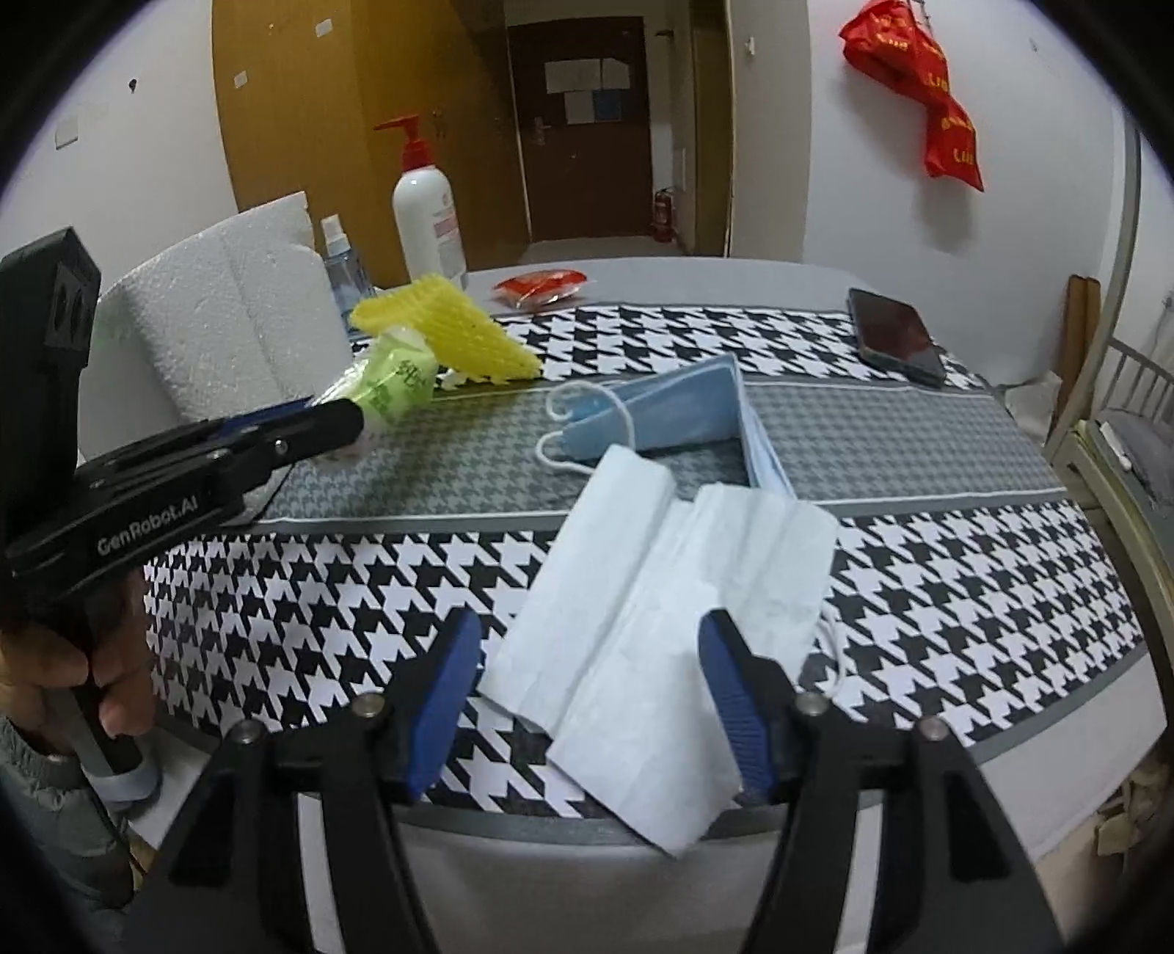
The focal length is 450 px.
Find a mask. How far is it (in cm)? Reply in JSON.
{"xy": [698, 402], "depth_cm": 20.1}
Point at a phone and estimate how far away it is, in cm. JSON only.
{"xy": [894, 339], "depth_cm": 28.6}
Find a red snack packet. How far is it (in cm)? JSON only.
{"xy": [536, 289], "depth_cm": 34.9}
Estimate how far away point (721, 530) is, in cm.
16.2
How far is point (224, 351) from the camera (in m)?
0.173
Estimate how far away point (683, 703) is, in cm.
12.9
